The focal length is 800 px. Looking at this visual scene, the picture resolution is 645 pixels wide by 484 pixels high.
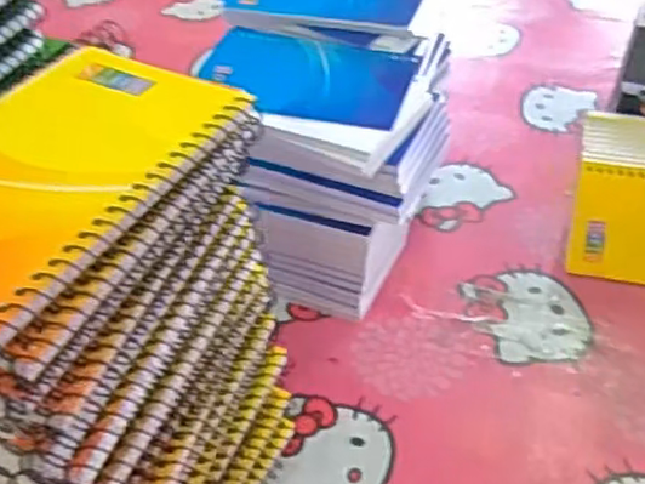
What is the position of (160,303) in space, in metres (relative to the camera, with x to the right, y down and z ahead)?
(-0.056, 0.021, 0.285)

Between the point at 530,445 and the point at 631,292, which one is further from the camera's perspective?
the point at 631,292

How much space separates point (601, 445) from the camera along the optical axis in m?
0.44

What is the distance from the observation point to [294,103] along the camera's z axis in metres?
0.46

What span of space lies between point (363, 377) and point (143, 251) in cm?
24.5

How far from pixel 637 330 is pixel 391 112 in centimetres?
20.9

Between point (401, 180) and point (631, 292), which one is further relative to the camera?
point (631, 292)

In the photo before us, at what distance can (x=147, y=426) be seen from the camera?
0.959 feet

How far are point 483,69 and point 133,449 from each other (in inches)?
22.29

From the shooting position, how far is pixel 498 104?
2.295 ft

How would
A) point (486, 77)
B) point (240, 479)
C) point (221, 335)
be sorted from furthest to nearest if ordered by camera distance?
1. point (486, 77)
2. point (240, 479)
3. point (221, 335)

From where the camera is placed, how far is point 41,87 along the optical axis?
11.87 inches

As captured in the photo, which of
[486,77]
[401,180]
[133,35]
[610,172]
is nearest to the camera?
[401,180]

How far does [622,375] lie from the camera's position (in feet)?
1.56

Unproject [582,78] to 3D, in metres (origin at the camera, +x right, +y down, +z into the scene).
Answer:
(0.245, -0.154, 0.735)

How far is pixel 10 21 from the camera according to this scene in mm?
373

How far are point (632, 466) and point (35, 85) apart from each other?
0.35 metres

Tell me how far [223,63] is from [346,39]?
80 mm

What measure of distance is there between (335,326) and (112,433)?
260 mm

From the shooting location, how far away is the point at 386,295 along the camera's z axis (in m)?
0.53

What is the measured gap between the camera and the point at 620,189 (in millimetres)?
507

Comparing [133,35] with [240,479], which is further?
[133,35]

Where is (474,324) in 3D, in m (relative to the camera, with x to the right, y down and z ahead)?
(0.096, 0.051, 0.509)
